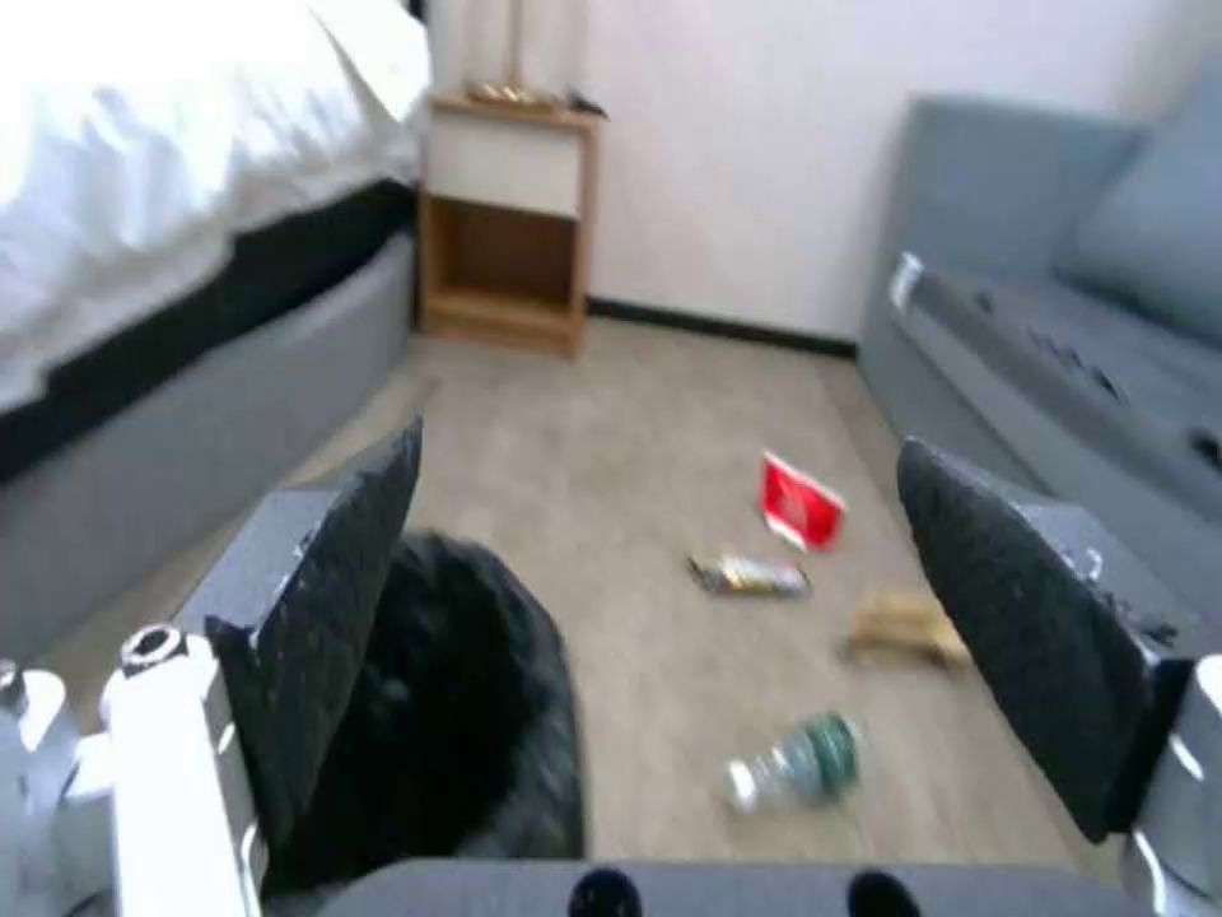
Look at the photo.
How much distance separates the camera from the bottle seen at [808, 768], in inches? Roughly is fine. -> 27 in
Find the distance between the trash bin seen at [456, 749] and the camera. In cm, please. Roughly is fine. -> 50 cm
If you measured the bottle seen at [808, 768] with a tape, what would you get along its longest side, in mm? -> 156 mm
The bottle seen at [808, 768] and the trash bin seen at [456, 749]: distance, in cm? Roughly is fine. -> 39 cm
